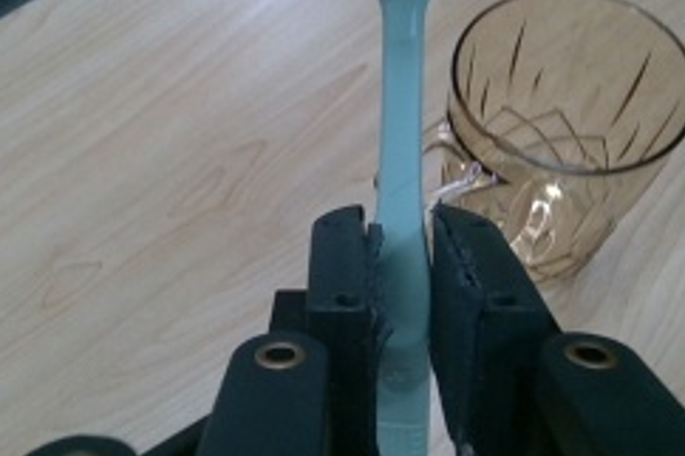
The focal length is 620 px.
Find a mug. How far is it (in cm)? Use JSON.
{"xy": [567, 126], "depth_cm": 26.3}
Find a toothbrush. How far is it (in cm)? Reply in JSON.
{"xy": [403, 236], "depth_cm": 9.8}
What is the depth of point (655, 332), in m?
0.256
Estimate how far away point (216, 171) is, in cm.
30.9
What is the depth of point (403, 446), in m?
0.111
